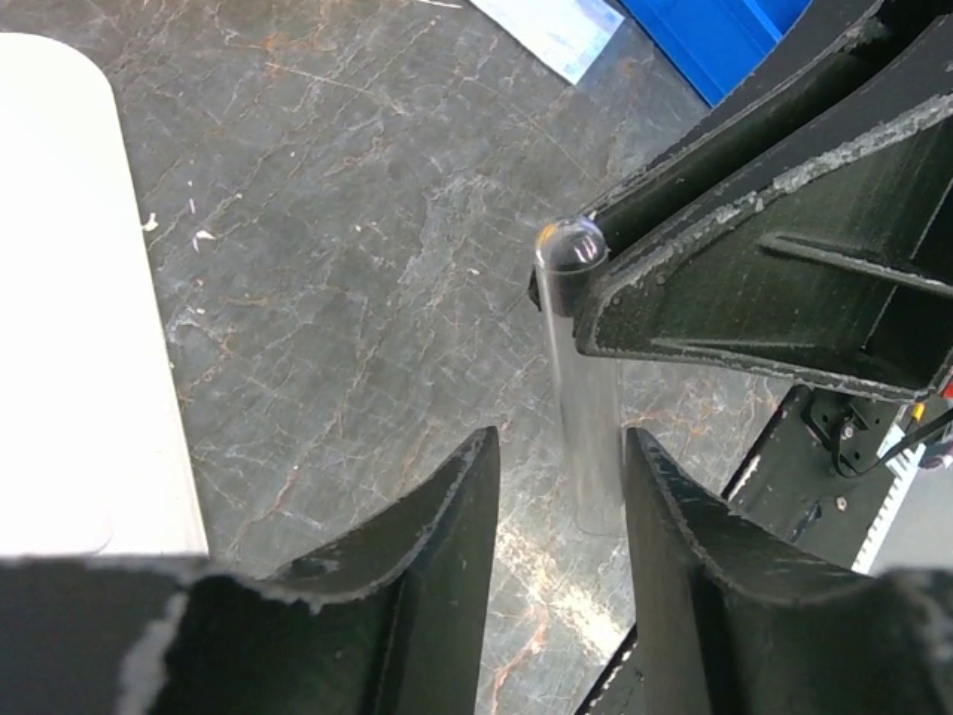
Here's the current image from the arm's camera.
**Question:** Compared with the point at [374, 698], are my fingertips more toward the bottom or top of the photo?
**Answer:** top

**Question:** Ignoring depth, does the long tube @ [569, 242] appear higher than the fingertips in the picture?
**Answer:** yes

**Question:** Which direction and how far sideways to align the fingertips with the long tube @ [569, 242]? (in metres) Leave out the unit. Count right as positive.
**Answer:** 0.002

